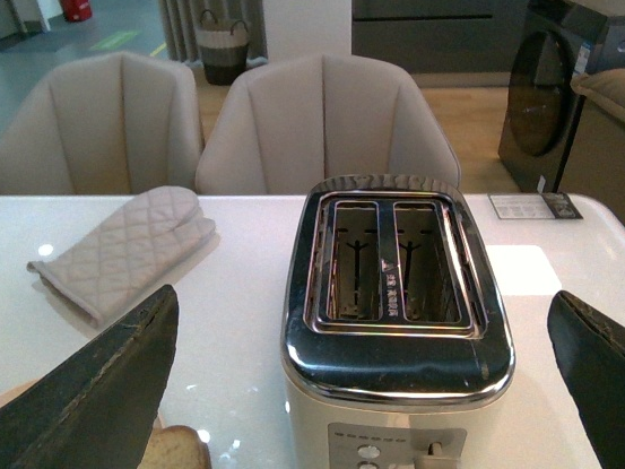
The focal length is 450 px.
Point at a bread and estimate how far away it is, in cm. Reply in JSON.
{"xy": [175, 446], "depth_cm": 36.7}
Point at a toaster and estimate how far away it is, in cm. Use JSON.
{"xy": [399, 358], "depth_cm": 27.3}
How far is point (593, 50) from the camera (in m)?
1.422
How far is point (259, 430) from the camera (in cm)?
44.0
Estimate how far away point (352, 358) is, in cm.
27.4
